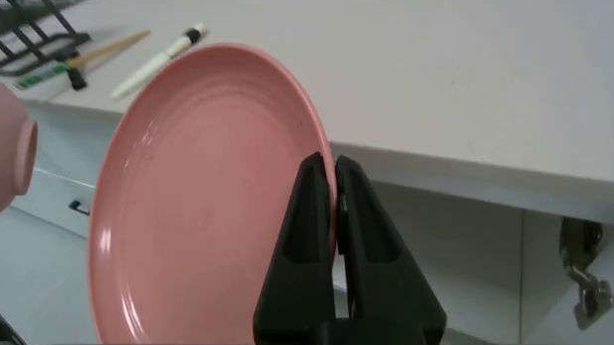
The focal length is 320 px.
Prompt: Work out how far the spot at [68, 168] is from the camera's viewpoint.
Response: 63.2 cm

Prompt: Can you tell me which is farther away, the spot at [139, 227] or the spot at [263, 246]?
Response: the spot at [139, 227]

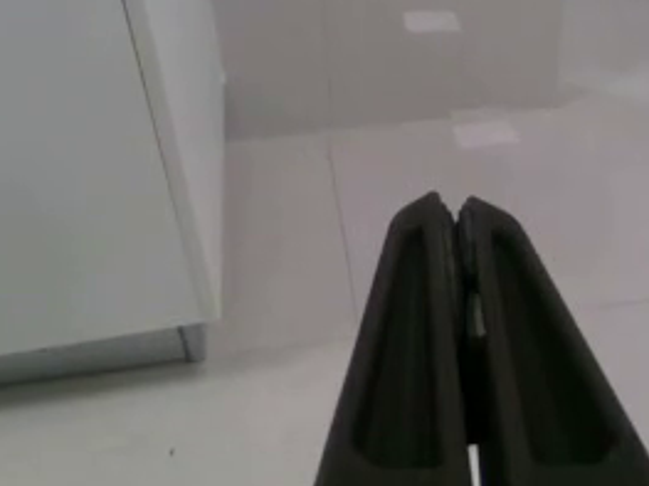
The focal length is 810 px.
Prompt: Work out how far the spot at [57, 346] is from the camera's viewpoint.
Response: 96.2 cm

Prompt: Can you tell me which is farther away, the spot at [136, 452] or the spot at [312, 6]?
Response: the spot at [312, 6]

